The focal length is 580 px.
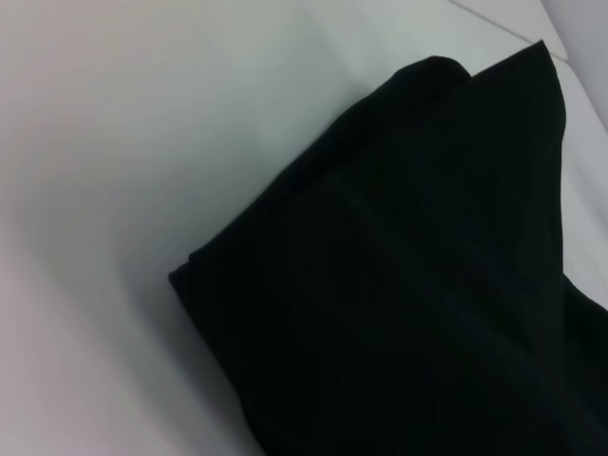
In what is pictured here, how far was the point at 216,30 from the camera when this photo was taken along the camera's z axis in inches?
10.56

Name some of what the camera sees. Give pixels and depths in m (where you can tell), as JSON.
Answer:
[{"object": "shirt", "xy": [408, 285]}, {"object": "desk", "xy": [113, 142], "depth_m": 0.199}]

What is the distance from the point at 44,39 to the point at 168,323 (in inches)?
4.11

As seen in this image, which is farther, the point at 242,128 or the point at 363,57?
the point at 363,57

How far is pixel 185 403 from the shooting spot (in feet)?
0.585

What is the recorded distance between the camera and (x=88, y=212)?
18.1cm

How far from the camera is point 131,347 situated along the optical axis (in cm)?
17.3

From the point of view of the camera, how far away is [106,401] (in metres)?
0.161

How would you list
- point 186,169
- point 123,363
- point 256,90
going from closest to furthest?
point 123,363, point 186,169, point 256,90

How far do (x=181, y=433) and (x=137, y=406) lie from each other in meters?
0.017

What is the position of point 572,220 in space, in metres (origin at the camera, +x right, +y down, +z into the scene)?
(0.241, -0.010, 0.512)

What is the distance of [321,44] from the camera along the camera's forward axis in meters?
0.333

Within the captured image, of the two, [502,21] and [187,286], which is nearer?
[187,286]

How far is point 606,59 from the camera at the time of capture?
2.575ft

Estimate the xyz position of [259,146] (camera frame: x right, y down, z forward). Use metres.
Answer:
(-0.017, -0.037, 0.253)

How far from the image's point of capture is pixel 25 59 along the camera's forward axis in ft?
0.616

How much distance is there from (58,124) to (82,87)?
0.065 feet

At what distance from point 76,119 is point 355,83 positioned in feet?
0.622
